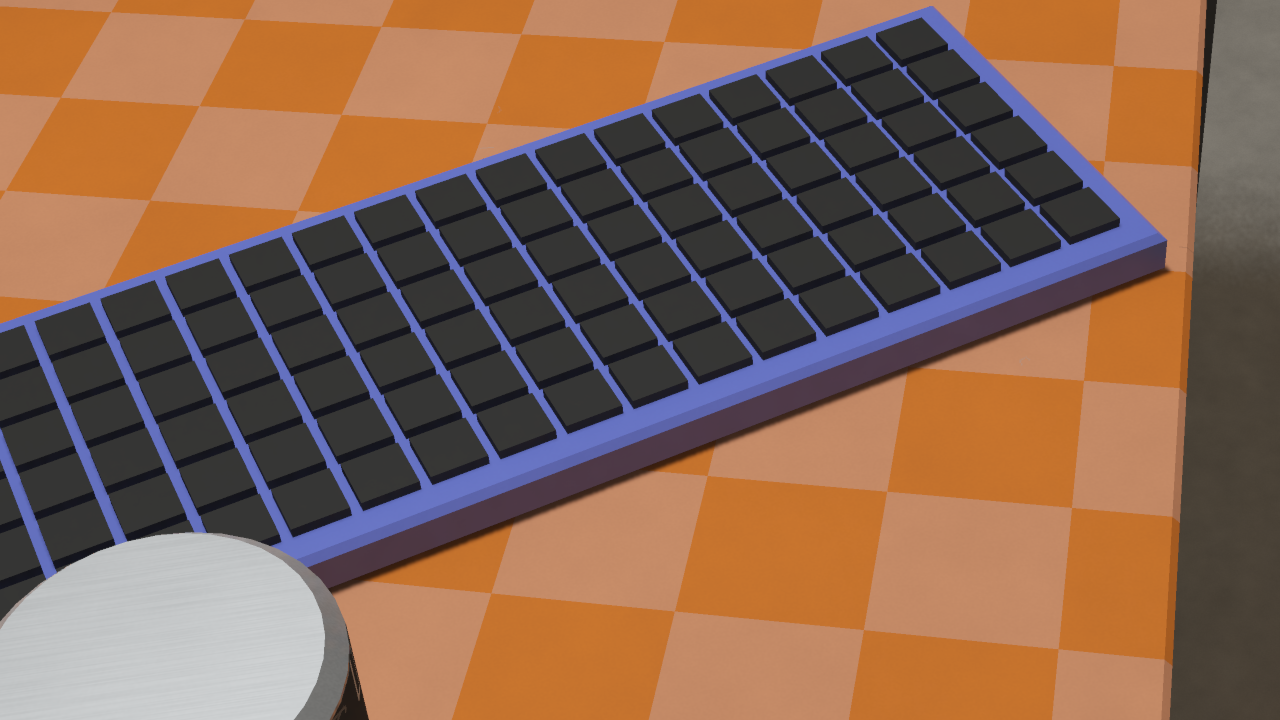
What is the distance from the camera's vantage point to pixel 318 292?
69.2 centimetres

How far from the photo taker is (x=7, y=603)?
610 mm

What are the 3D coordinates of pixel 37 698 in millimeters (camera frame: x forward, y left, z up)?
(465, 113, -64)

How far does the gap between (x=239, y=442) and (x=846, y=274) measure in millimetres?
171

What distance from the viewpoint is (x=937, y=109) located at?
2.399 ft

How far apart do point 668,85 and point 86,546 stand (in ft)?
0.82

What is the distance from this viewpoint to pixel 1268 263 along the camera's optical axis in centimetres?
170.0

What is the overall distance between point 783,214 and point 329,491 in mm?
156

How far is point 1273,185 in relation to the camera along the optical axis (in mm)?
1760

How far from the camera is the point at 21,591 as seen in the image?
61.3 cm

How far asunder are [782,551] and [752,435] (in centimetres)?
4.3

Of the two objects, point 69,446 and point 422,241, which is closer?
point 69,446

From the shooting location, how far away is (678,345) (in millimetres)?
660

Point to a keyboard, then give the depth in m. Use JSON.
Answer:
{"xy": [555, 312], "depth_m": 0.674}

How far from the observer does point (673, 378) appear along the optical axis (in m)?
0.65

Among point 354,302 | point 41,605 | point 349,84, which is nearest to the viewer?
point 41,605

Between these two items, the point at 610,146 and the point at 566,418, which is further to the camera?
the point at 610,146

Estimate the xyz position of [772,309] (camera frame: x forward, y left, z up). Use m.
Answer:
(0.668, -0.036, 0.014)
